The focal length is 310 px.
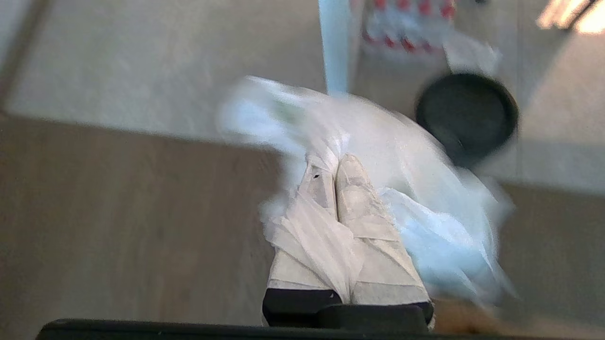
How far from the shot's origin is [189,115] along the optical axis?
42.77 inches

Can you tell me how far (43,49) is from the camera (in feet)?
4.177

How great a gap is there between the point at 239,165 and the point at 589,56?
1.171m

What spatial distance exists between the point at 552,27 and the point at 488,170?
0.566 m

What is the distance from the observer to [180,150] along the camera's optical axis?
3.451ft

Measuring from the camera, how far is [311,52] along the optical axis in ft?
3.641

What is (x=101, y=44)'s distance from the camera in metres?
1.242

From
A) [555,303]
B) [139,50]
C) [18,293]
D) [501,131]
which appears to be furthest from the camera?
[139,50]

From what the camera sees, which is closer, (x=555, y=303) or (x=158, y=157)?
(x=555, y=303)

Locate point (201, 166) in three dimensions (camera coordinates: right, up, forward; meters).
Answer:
(-0.334, 0.029, 1.024)

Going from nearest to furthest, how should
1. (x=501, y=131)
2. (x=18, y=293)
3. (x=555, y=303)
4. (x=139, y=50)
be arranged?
(x=501, y=131)
(x=555, y=303)
(x=18, y=293)
(x=139, y=50)

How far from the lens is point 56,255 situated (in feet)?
3.343

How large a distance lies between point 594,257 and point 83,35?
6.321ft

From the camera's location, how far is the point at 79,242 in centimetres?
102.0

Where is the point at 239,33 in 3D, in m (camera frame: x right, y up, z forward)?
(-0.236, 0.544, 1.171)

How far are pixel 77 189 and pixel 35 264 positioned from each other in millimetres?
273

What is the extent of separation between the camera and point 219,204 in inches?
38.65

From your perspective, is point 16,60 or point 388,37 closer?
point 388,37

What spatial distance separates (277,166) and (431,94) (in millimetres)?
507

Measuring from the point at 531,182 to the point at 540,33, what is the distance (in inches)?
20.66

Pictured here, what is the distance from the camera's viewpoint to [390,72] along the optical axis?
1.033 metres

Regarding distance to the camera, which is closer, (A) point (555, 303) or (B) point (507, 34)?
(A) point (555, 303)

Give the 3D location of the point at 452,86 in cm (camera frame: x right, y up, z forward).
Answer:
(33.7, 20.0, 68.0)
